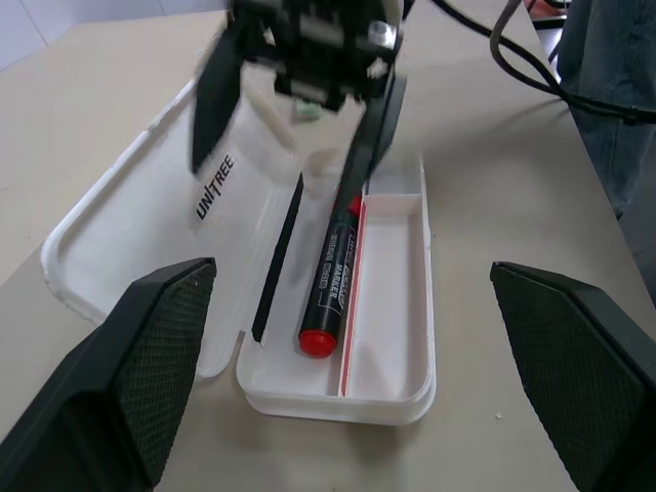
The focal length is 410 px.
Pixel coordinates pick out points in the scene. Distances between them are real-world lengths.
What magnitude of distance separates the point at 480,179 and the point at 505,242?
0.204 ft

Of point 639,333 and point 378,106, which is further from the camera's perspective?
point 378,106

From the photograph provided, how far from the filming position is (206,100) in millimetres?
176

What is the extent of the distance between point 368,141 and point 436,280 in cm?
8.3

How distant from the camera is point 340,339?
19.5cm

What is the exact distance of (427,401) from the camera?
0.16 m

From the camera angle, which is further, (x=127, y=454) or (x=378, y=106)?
(x=378, y=106)

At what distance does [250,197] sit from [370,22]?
4.58 inches

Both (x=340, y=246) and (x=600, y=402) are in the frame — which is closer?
(x=600, y=402)

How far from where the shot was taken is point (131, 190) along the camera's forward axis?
0.17 m

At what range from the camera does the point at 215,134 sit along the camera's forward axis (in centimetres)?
18.4

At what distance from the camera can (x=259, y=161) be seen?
25.9 cm

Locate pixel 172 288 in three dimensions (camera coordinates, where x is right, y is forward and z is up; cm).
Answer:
(-2.9, 7.6, -0.7)

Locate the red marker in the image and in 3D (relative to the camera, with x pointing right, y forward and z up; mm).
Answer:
[334,279], at (4, 208, -16)

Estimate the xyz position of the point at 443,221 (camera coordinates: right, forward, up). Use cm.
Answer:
(7.2, 24.9, 1.7)

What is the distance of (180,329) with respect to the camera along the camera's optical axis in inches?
3.12

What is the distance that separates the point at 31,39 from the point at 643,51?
1.18m

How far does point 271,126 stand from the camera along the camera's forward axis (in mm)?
280
